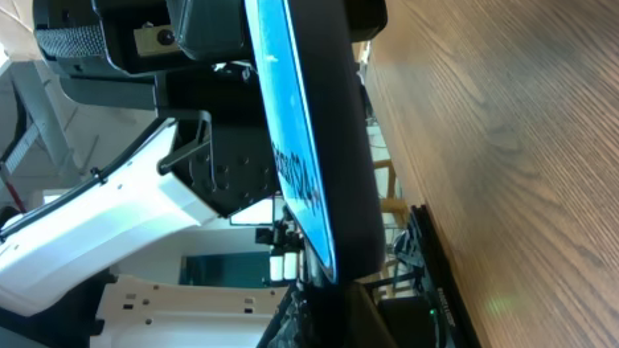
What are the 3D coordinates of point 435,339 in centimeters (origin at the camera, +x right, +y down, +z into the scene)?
(13.6, 17.7, 46.1)

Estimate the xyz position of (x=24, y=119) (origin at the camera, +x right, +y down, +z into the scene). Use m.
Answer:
(-2.220, -0.430, 3.472)

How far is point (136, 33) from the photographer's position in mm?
155

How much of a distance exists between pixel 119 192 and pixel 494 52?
32.0 centimetres

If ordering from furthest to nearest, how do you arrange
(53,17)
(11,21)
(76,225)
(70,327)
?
1. (11,21)
2. (70,327)
3. (76,225)
4. (53,17)

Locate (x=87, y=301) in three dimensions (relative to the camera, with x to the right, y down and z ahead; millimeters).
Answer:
(-194, 111, 397)

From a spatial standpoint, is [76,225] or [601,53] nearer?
[601,53]

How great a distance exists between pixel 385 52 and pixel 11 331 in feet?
1.945

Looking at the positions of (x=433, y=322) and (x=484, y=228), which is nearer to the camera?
(x=484, y=228)

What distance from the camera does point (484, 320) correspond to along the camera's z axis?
41.2 centimetres

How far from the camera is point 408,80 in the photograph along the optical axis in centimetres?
59.2

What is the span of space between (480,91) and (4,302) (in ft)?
1.418

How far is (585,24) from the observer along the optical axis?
25.0 centimetres

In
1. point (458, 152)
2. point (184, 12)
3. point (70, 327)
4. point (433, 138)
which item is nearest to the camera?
point (184, 12)

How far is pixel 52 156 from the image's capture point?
3772mm

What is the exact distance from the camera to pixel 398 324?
1.488ft

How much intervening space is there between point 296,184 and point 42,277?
332mm

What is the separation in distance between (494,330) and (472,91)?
0.225 m

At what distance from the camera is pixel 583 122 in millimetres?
259

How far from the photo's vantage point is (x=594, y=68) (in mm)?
246

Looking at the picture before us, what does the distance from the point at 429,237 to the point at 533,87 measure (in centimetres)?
26.4

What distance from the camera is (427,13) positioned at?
50.4 cm

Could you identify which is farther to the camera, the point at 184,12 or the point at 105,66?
the point at 105,66
